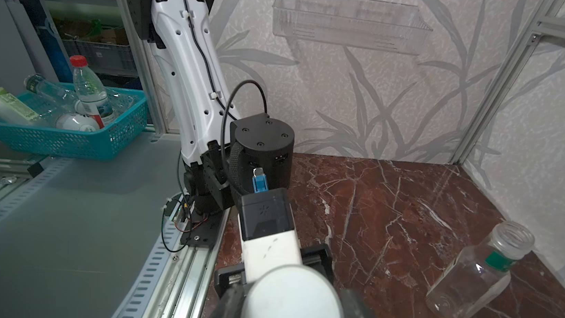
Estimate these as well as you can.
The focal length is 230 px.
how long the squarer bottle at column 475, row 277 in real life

19.8 centimeters

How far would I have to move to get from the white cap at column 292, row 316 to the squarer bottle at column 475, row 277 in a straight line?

38.7 centimeters

